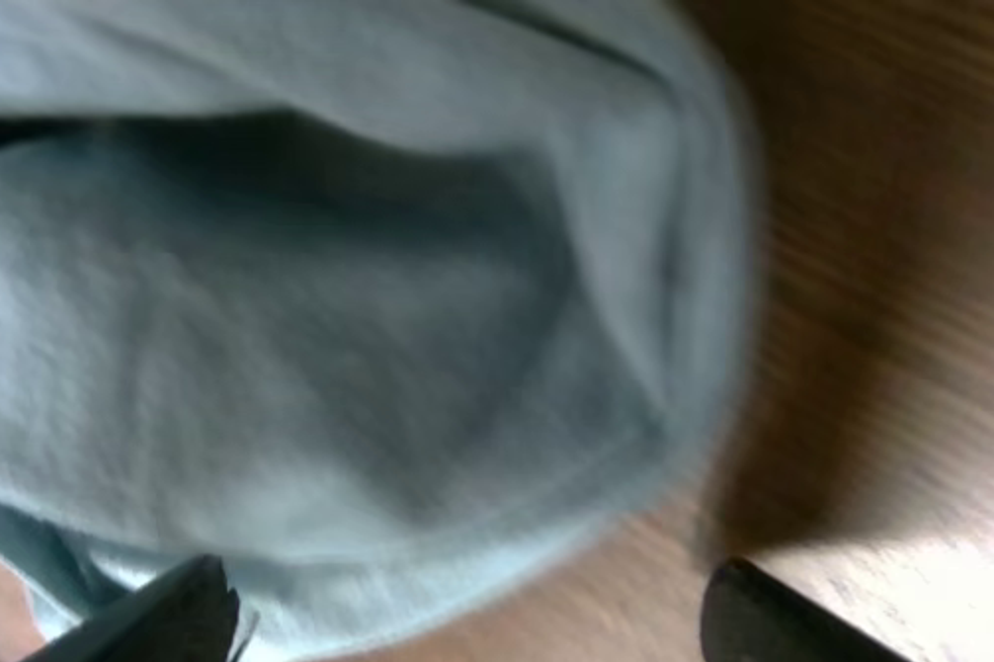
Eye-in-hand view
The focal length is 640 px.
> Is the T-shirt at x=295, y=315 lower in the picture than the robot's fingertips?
no
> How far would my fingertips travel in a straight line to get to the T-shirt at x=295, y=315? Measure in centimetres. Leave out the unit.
4.8
